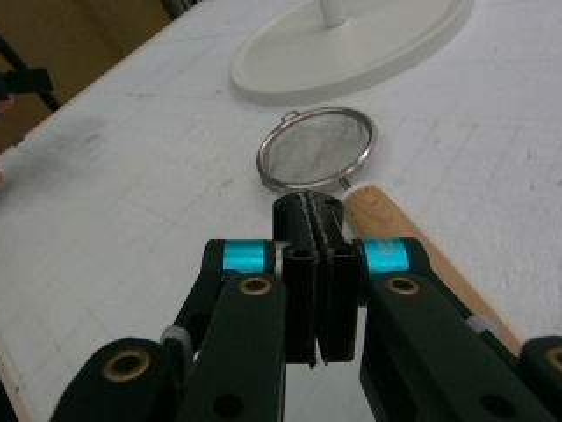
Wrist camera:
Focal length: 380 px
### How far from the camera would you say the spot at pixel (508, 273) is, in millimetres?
Approximately 143 millimetres

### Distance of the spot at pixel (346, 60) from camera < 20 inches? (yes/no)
Yes

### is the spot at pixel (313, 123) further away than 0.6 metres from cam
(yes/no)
No

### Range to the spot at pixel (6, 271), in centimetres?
Approximately 28.3 centimetres

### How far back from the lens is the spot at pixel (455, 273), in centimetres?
Approximately 13.5 centimetres

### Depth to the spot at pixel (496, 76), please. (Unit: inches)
Approximately 8.7 inches

